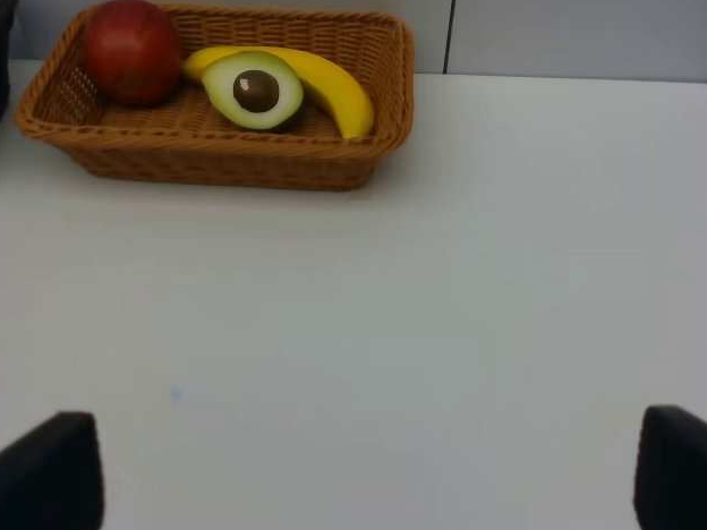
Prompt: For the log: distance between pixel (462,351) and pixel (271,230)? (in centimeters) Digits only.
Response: 17.5

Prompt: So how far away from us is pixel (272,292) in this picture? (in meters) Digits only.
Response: 0.481

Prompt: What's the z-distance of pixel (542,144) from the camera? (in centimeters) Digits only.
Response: 60.2

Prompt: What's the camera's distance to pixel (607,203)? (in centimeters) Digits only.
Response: 55.1

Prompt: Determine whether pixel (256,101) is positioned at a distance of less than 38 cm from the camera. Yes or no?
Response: No.

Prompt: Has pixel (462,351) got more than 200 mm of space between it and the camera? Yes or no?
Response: Yes.

